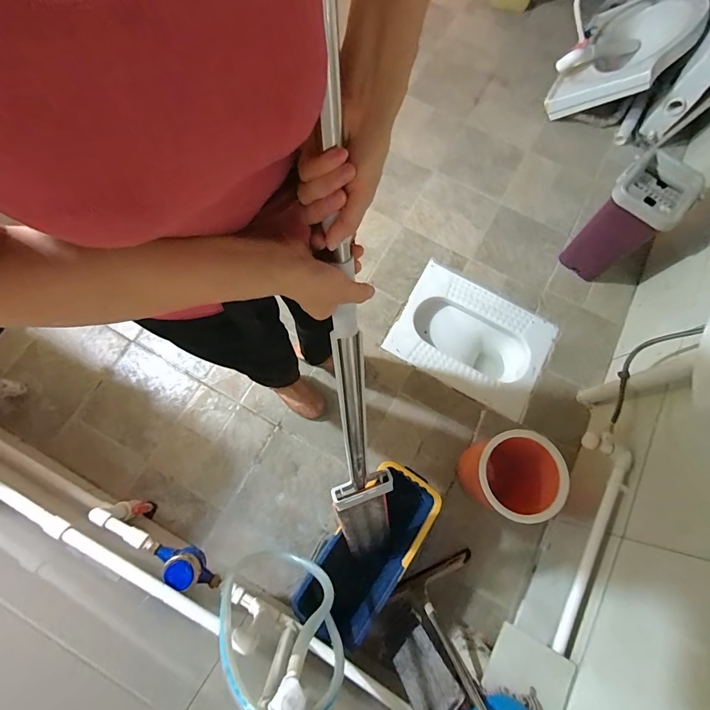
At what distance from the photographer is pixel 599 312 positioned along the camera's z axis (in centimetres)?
130.1

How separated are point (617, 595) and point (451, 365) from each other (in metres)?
0.696

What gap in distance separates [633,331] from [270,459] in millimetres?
1276

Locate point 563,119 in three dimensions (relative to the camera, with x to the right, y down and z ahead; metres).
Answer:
(0.866, -0.977, 1.567)

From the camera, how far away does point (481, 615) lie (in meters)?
1.060

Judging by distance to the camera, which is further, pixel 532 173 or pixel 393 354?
pixel 532 173

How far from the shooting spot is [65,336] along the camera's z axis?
1240 millimetres

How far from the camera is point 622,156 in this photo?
151.3cm

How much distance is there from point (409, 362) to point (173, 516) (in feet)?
2.812

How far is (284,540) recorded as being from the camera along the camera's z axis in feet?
3.587

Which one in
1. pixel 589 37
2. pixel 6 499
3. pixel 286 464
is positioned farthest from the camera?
pixel 589 37

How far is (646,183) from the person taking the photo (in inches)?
42.51

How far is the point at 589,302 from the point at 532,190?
520 mm

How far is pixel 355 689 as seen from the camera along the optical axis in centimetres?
82.4

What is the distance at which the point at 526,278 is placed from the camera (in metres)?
1.340

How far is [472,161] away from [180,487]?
1.576m

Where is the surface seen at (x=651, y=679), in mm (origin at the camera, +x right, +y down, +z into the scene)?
(548, 599, 697)

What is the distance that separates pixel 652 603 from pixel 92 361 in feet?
5.220

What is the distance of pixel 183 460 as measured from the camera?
1.148 m

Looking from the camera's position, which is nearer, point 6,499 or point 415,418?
point 6,499

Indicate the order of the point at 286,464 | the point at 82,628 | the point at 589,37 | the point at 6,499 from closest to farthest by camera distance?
1. the point at 82,628
2. the point at 6,499
3. the point at 286,464
4. the point at 589,37

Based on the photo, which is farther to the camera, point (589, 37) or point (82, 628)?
point (589, 37)

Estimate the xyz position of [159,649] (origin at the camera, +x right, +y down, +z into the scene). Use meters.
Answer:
(-0.365, 0.551, 0.706)
